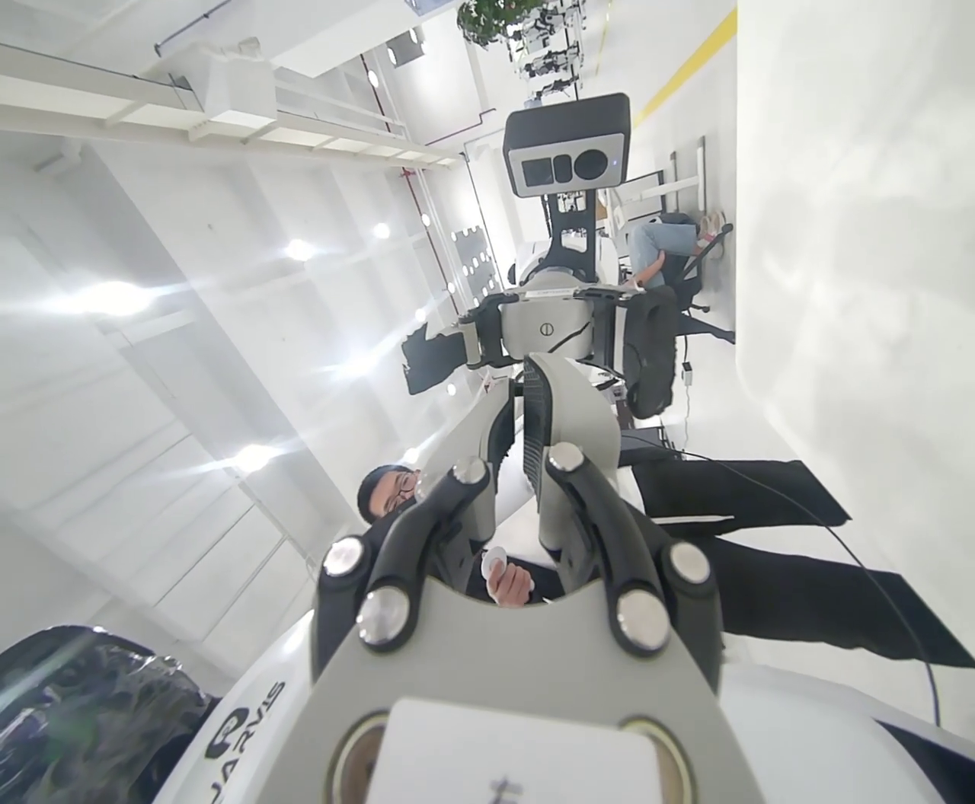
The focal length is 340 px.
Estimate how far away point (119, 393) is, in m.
3.48
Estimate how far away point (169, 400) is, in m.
3.72
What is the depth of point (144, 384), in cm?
364.4
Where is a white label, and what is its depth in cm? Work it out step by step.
Position in the image: (442, 752)
Endpoints: (381, 751), (654, 751)
Size in the image = 654 - 381 = 273 px
Real size ≈ 3.8 cm
Depth = focal length × real size / size in the image = 340 × 3.8 / 273 = 4.7 cm
